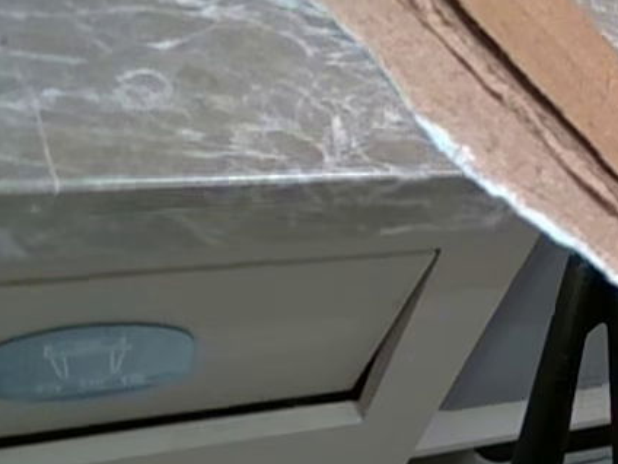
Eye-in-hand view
Measured from the camera, the spot at pixel 386,210 is 0.36 m away.
The spot at pixel 424,188 and the spot at pixel 319,194 sit about 0.04 m from each other.
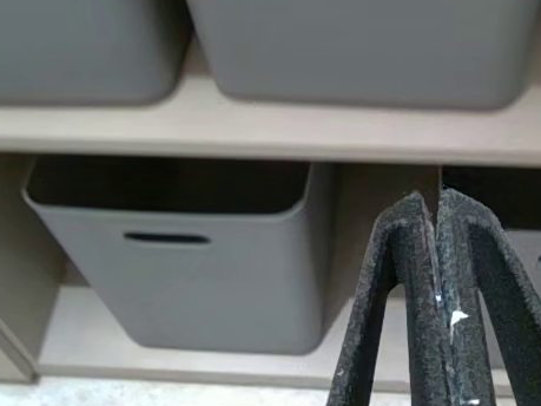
Measured from the camera, the spot at pixel 315,46 is 0.53 m away.
The spot at pixel 152,360 and the spot at pixel 318,52 sit about 0.54 m from each other.
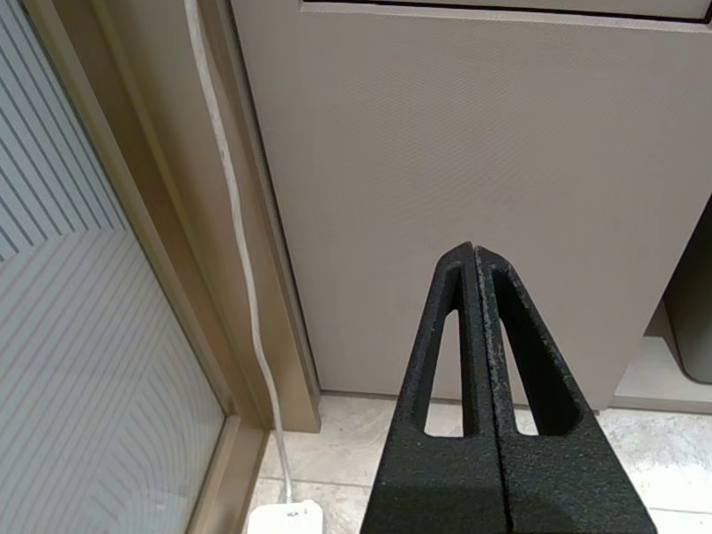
Measured from the camera, the spot at pixel 327,283 is 0.69 m away.
The spot at pixel 691,85 and the spot at pixel 247,164 sit about 0.37 m from each other.
